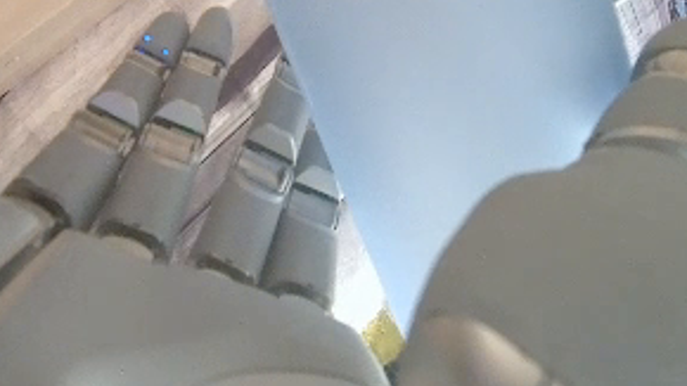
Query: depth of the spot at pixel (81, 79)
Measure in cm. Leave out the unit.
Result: 63.1
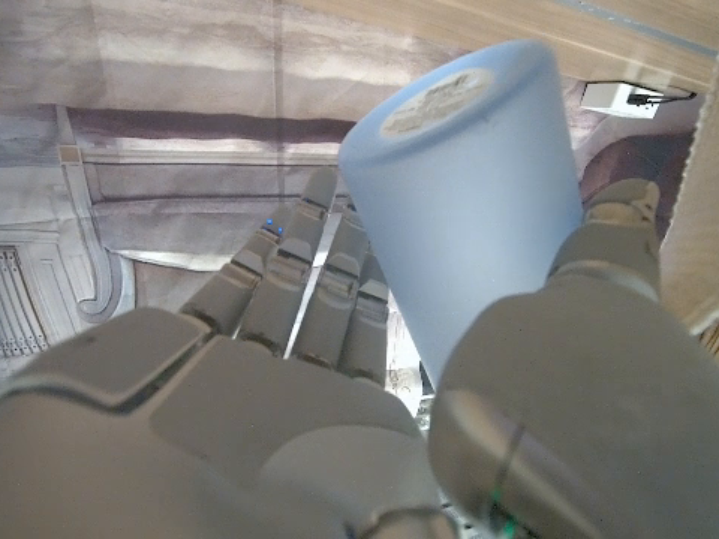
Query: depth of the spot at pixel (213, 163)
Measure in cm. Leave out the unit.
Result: 52.7
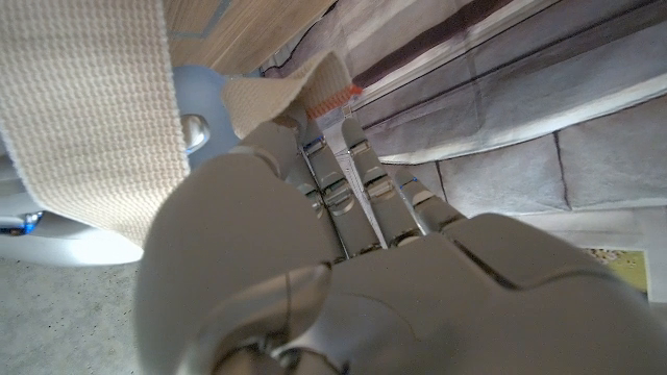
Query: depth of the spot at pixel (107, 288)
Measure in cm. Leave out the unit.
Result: 54.5
